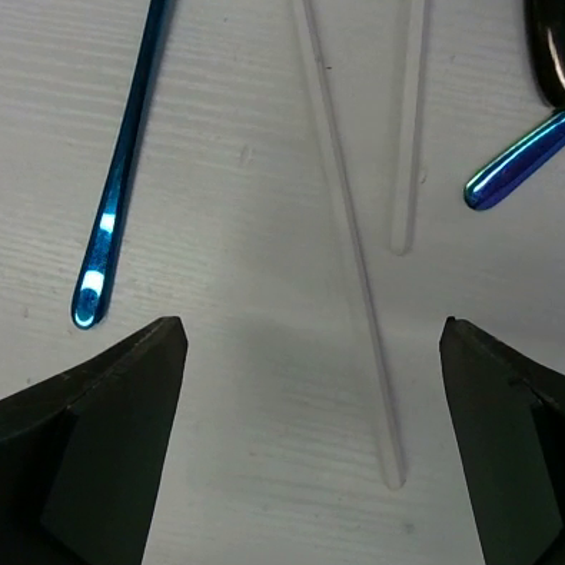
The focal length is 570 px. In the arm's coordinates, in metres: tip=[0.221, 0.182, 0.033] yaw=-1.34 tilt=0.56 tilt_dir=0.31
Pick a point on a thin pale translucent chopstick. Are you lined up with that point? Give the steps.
Thin pale translucent chopstick: at (344, 212)
Going straight down, the gripper lands at: (316, 286)
Error right in the image ≈ 0.009 m
Error up in the image ≈ 0.026 m
Image right, in the arm's axes = (cos(yaw), sin(yaw)) = (cos(-1.34), sin(-1.34)) = (0.229, -0.973)
Image up, in the arm's axes = (-sin(yaw), cos(yaw)) = (0.973, 0.229)
Move = error right × image right + error up × image up = 0.009 × (0.229, -0.973) + 0.026 × (0.973, 0.229) = (0.027, -0.003) m
New position = tip + move = (0.221, 0.182) + (0.027, -0.003) = (0.248, 0.179) m
Distance to move = √(0.027² + (-0.003)²) = 0.027 m
Lined up (within 0.02 m)? 0.027 ≥ 0.02, so no
